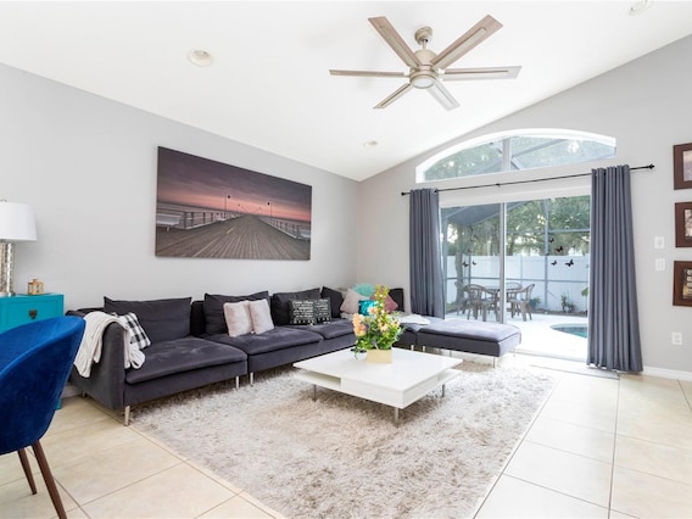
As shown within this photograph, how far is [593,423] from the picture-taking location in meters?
2.70

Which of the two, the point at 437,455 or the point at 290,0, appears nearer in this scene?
the point at 437,455

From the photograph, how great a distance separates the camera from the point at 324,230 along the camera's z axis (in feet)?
19.2

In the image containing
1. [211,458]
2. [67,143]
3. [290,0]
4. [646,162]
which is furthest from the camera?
[646,162]

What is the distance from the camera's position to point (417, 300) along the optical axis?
18.3 ft

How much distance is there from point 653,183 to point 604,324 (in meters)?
1.62

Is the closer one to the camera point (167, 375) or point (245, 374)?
point (167, 375)

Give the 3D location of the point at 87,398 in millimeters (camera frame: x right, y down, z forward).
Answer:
(-2174, 1174, 3193)

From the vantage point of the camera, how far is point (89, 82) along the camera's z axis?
325 cm

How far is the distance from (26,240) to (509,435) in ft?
12.2

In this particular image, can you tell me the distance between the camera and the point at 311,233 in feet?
18.3

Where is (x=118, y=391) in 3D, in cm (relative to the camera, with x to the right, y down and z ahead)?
(-156, 91, 260)

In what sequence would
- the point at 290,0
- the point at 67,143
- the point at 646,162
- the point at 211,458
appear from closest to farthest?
the point at 211,458, the point at 290,0, the point at 67,143, the point at 646,162

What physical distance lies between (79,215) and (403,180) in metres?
4.26

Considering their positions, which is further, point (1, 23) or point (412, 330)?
point (412, 330)

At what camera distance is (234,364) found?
330 cm

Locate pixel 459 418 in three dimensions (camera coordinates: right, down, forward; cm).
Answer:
(86, 120, 277)

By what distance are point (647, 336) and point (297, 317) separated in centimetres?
390

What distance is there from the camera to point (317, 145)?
5010 mm

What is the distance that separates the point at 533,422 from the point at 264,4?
364 centimetres

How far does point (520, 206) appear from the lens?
4.95m

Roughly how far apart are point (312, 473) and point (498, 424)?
4.73ft

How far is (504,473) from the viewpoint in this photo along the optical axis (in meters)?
2.06
